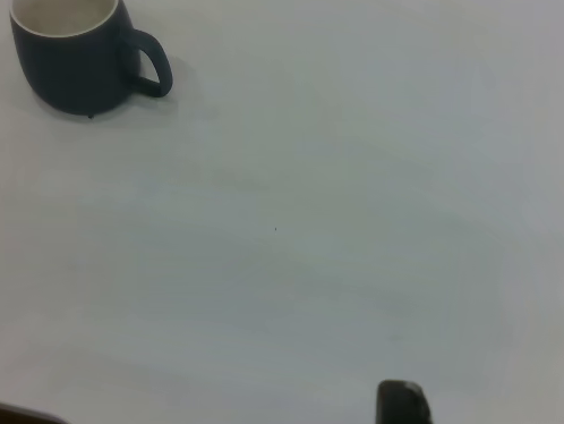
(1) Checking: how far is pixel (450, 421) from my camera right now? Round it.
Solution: 46cm
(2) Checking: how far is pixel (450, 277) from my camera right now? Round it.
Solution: 51cm
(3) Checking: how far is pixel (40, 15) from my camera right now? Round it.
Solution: 54cm
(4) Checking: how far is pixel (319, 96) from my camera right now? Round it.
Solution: 60cm
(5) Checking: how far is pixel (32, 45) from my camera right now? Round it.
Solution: 51cm
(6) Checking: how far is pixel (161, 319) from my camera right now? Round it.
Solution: 49cm
